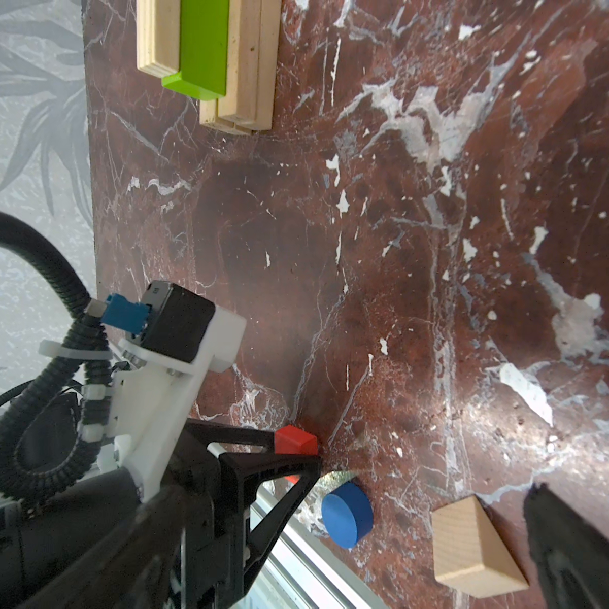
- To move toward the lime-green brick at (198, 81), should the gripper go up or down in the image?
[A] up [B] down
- A
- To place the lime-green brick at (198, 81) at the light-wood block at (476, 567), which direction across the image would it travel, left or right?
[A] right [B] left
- A
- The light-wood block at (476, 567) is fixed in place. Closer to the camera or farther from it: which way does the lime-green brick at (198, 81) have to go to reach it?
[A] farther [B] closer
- B
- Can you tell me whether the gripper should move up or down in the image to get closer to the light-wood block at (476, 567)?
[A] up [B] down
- B
